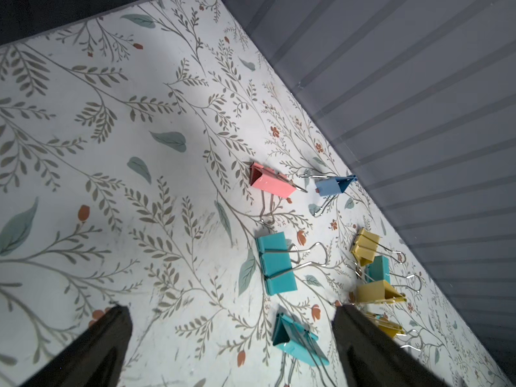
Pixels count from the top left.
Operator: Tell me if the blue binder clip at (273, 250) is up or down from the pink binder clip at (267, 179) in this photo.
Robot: down
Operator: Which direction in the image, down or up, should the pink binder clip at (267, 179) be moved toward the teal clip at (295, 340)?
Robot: down
